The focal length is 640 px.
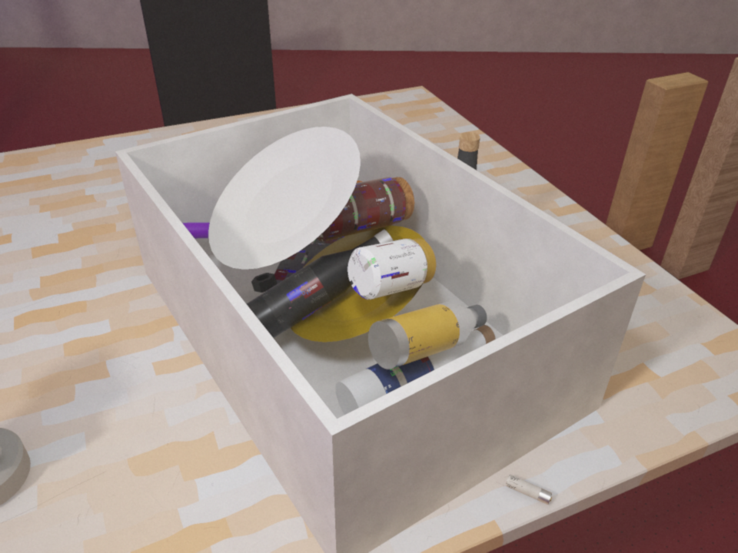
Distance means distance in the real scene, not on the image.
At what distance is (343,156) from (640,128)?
1394mm

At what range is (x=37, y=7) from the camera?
144.33 inches

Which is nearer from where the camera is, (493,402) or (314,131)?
(493,402)

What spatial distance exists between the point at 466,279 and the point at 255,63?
81.37 inches

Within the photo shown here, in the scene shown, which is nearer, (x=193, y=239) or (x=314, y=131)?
(x=193, y=239)

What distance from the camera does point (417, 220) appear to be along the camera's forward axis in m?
1.034

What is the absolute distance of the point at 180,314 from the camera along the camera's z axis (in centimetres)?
91.8

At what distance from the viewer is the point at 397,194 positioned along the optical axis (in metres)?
0.933

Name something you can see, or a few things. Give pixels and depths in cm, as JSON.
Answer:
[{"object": "plate", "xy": [284, 197], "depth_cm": 91.5}]

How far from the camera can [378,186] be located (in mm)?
928

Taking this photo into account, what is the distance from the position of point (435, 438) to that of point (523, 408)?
13.2 centimetres

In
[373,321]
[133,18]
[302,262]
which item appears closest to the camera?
[373,321]

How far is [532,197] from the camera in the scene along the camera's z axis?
1264 millimetres

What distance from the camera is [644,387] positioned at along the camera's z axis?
2.851ft

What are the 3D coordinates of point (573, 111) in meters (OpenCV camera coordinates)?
(1.003, -0.807, 3.155)

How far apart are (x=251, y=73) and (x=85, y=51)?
1608 mm

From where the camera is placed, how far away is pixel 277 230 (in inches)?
34.64

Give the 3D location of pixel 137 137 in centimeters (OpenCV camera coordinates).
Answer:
(-51.9, -31.2, 144.9)
